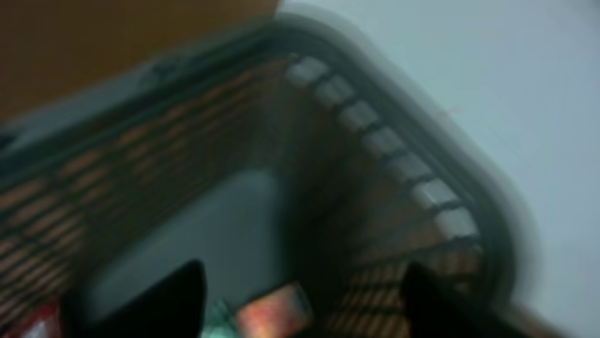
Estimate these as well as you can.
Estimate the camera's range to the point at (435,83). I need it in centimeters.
roughly 44.7 cm
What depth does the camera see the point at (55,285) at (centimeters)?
roughly 29.7 cm
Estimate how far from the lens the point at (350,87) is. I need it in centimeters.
roughly 29.1 cm
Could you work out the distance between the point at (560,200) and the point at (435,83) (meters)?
roughly 0.238 m
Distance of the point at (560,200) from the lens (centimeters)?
roughly 42.0 cm
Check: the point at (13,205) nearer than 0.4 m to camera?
yes
